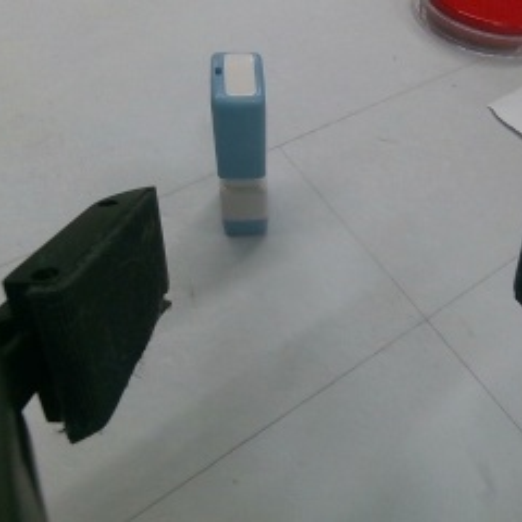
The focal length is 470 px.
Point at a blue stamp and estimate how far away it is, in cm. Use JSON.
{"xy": [238, 142], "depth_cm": 13.0}
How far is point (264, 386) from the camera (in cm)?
13.9
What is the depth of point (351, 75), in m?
0.218
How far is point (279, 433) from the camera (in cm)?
13.3
